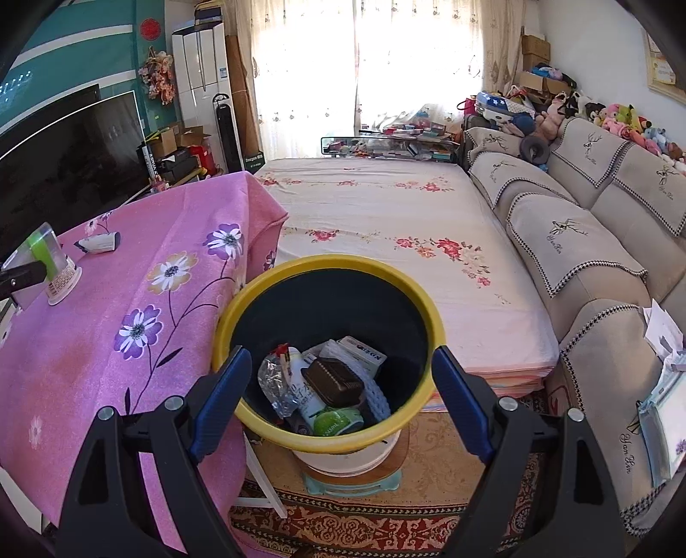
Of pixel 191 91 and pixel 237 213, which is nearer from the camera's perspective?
pixel 237 213

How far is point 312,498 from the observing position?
0.58 meters

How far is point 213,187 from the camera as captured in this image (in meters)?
0.39

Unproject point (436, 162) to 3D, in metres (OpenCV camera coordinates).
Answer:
(0.849, -1.045, 2.054)

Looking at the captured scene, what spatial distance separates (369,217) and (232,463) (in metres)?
1.28

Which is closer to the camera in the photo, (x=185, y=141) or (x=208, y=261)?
(x=208, y=261)

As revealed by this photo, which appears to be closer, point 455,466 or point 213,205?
point 213,205

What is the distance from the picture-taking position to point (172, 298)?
231 millimetres

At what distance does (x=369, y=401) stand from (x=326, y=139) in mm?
2482

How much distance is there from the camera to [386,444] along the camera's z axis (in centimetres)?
37.2

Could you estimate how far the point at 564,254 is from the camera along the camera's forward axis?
0.67m

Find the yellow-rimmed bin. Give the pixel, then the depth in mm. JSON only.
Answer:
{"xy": [330, 266], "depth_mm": 332}

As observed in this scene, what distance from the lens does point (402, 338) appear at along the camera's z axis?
0.31m

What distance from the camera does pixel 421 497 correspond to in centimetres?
56.5

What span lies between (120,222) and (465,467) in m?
1.11

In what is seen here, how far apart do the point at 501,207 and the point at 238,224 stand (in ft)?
4.50

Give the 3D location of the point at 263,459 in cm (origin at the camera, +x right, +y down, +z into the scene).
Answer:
(-24.7, 56.7, 67.6)

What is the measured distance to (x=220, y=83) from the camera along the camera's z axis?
175.0 centimetres
